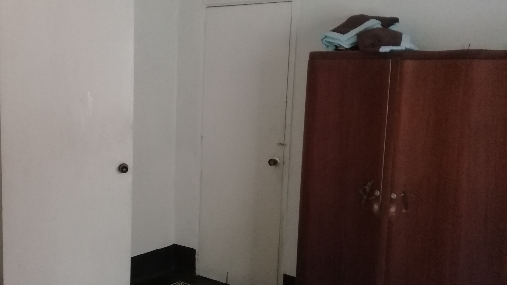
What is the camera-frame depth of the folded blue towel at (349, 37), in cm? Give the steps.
Edge pixels: (321, 43), (381, 26)
Real size across the view ≈ 35.2 cm
Apparent size = √((381 - 321)² + (43 - 26)²) = 62 px
Focal length ≈ 580 px
Depth = focal length · real size / apparent size = 580 · 35.2 / 62 = 329.3 cm
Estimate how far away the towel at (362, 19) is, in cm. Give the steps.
Edge pixels: (330, 29), (398, 21)
Real size across the view ≈ 38.5 cm
Apparent size = √((398 - 330)² + (29 - 21)²) = 68 px
Depth = focal length · real size / apparent size = 580 · 38.5 / 68 = 328.4 cm
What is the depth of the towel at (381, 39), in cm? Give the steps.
Edge pixels: (357, 41), (402, 36)
Real size across the view ≈ 24.9 cm
Apparent size = √((402 - 357)² + (41 - 36)²) = 45 px
Depth = focal length · real size / apparent size = 580 · 24.9 / 45 = 320.9 cm
